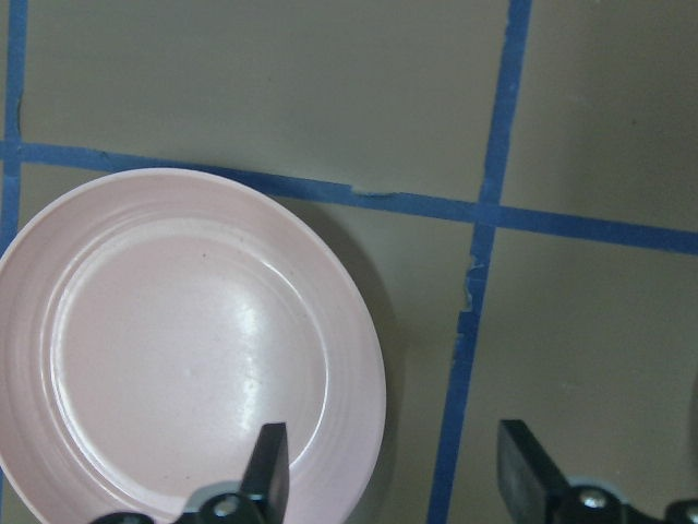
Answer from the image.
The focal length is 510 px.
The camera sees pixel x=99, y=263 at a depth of 10.1 in.
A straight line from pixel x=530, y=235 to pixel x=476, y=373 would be 2.8 in long.
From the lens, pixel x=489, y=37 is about 8.9 in away.
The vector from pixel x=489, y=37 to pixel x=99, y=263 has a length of 8.5 in.
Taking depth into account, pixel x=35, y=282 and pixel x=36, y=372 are 1.9 in apart.
